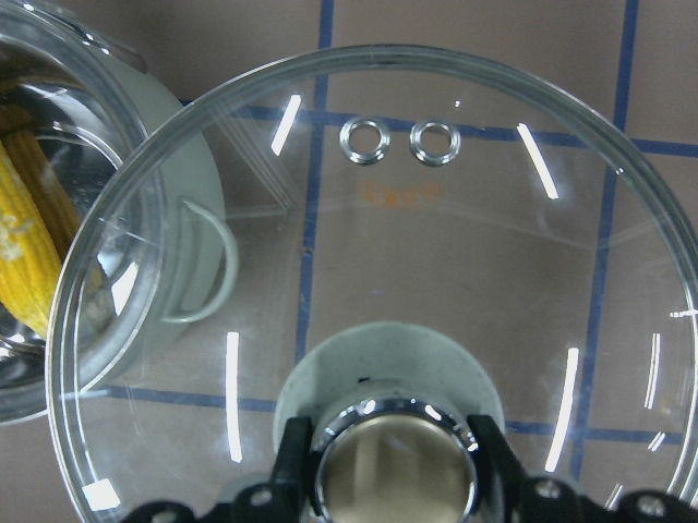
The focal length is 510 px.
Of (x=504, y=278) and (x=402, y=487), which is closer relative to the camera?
(x=402, y=487)

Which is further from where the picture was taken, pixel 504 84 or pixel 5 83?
pixel 5 83

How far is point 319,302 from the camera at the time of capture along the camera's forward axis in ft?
1.421

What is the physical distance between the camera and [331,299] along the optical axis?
434mm

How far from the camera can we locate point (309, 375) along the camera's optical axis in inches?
6.20

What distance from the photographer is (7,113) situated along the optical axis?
360mm

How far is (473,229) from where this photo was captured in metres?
0.421

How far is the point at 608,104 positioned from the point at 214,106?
0.335m

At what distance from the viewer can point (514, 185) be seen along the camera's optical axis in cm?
38.3

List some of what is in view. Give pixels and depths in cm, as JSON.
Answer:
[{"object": "knob", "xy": [395, 463], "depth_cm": 13.2}]

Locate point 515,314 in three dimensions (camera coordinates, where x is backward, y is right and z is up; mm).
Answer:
(-435, 140, -45)

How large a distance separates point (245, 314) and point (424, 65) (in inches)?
9.82

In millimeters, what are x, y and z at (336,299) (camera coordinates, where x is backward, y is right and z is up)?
(-434, -13, -32)

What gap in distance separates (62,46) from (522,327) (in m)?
0.385

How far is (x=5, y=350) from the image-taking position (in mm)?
365

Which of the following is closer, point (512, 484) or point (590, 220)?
point (512, 484)

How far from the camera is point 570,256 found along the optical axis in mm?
417

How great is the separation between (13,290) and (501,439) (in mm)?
350
